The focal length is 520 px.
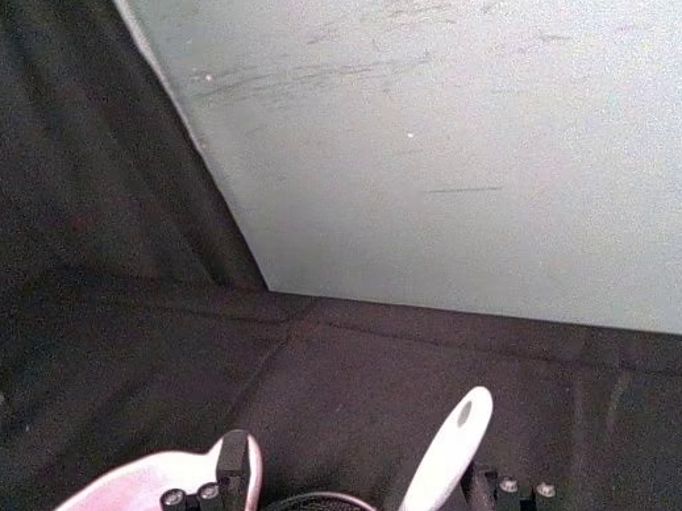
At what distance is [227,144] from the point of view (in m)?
0.903

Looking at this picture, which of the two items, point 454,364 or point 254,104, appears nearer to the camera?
point 454,364

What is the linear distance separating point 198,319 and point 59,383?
171 mm

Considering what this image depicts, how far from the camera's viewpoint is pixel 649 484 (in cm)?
29.7

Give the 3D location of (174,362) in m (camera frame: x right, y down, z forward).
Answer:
(-0.172, 0.111, 0.526)

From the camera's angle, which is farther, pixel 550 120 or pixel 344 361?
pixel 550 120

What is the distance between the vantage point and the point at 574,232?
2.278ft

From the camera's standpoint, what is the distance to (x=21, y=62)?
76.0 centimetres

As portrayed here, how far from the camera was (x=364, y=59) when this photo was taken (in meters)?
0.683

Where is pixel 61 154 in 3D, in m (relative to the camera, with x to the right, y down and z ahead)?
(-0.460, -0.166, 0.829)

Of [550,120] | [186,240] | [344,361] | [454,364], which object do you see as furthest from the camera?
[186,240]

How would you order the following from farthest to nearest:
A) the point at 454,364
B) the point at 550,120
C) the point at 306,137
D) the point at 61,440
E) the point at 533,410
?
the point at 306,137
the point at 550,120
the point at 61,440
the point at 454,364
the point at 533,410

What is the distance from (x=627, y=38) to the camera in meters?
0.535

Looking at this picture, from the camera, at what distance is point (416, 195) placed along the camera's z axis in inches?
30.58

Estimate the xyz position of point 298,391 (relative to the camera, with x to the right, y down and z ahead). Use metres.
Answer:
(-0.036, 0.115, 0.438)

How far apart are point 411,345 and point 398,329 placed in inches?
0.98

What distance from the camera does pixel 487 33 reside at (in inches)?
23.33

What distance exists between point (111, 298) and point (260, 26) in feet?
1.417

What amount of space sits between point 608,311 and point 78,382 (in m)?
0.695

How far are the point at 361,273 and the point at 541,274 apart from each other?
1.018 feet

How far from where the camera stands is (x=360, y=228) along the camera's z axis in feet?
2.864

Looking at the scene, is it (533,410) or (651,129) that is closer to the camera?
(533,410)

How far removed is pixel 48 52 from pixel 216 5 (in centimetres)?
27.8
